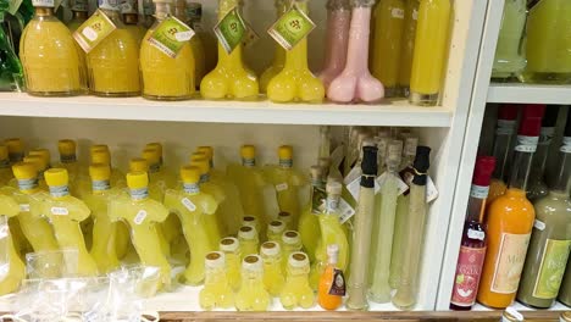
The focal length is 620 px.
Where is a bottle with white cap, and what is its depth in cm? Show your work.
Pixel: (298, 283)
Edges: (297, 306), (299, 251)
Apparent size = √((299 − 297)² + (306 − 251)²) = 55 px
True size ≈ 8.7 cm
Distance = focal length × true size / apparent size = 620 × 8.7 / 55 = 98.1 cm
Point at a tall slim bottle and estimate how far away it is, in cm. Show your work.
Pixel: (510, 226)
Edges: (493, 306), (532, 118)
Apparent size = √((532 − 493)² + (306 − 118)²) = 192 px
True size ≈ 29.3 cm
Distance = focal length × true size / apparent size = 620 × 29.3 / 192 = 94.6 cm
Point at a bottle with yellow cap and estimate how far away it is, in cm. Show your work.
Pixel: (143, 222)
Edges: (127, 173), (164, 286)
Apparent size = √((164 − 127)² + (286 − 173)²) = 119 px
True size ≈ 18.4 cm
Distance = focal length × true size / apparent size = 620 × 18.4 / 119 = 95.9 cm
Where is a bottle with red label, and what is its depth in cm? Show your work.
Pixel: (472, 238)
Edges: (463, 310), (486, 156)
Apparent size = √((486 − 463)² + (310 − 156)²) = 156 px
True size ≈ 23.8 cm
Distance = focal length × true size / apparent size = 620 × 23.8 / 156 = 94.6 cm
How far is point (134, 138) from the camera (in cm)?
116.0
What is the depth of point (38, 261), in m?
0.993
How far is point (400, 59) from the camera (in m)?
0.991
